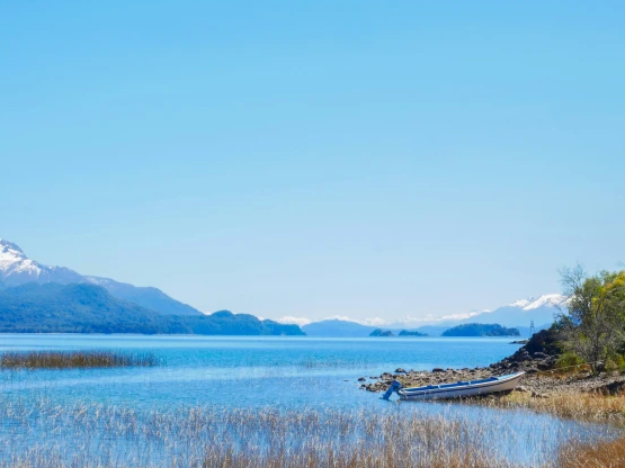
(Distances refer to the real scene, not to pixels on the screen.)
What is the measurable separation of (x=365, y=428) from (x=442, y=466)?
769cm

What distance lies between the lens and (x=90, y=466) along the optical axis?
1615 cm

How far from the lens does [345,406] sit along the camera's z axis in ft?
120

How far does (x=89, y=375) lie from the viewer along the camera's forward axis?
53851 millimetres

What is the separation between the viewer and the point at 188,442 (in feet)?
69.6

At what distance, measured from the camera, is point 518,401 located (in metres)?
34.8

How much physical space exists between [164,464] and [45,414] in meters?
12.0

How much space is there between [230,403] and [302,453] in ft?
66.1

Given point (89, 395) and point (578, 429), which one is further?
point (89, 395)

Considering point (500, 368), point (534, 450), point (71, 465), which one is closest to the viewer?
point (71, 465)

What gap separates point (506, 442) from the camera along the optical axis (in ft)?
70.6

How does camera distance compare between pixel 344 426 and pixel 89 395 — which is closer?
pixel 344 426

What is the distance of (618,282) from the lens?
55.5 m

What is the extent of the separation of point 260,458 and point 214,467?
1388mm

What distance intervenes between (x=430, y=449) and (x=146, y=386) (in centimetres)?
3122

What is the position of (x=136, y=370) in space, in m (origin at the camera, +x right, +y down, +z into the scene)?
(-15.24, 11.92, 62.52)

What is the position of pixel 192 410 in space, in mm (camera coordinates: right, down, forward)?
(-4623, 6791, 27530)

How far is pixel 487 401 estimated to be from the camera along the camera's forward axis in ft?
119

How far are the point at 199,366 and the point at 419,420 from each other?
2078 inches

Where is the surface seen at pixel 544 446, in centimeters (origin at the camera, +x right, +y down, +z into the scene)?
(686, 628, 2054)

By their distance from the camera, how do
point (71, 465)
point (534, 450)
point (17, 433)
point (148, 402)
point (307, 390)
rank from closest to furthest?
point (71, 465) → point (534, 450) → point (17, 433) → point (148, 402) → point (307, 390)

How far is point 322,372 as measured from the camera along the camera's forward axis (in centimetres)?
6595

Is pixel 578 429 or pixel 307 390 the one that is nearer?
pixel 578 429
